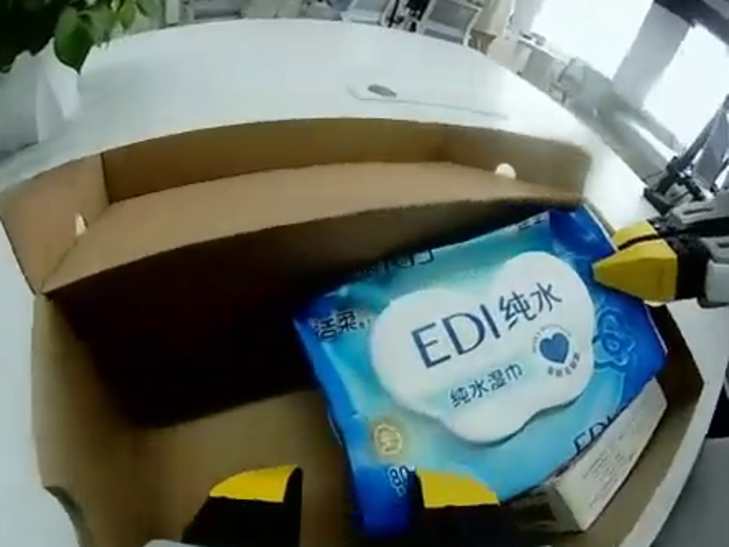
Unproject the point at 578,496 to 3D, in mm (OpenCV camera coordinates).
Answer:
(89, 87, 98)

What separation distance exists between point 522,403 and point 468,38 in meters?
3.227

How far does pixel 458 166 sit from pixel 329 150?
0.368ft

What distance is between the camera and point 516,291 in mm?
144

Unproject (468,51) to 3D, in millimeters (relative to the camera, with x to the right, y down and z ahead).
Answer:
(338, -731, 926)

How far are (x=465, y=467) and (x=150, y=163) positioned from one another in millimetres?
255

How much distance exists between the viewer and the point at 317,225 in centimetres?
12.1

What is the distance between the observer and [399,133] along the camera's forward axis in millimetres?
288

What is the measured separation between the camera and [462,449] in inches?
4.44

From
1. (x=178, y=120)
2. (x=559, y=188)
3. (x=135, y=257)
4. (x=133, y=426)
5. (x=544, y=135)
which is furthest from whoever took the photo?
(x=544, y=135)

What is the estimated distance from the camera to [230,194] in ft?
0.593

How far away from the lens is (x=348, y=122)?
0.860 feet

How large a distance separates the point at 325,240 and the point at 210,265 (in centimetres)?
4.3

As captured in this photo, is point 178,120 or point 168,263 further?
point 178,120

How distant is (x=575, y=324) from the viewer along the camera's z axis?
13.7cm

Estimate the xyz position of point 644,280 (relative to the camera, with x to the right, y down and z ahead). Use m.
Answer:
(0.140, -0.001, 0.131)

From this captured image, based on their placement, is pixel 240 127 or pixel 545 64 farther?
pixel 545 64

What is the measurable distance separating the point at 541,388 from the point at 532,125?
0.590 m

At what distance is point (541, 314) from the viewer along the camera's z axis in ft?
0.453

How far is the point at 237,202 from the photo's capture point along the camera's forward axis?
159mm

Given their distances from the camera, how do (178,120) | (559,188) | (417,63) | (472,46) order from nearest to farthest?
1. (559,188)
2. (178,120)
3. (417,63)
4. (472,46)

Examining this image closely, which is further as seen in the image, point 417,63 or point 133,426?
point 417,63

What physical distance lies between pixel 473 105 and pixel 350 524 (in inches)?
23.18
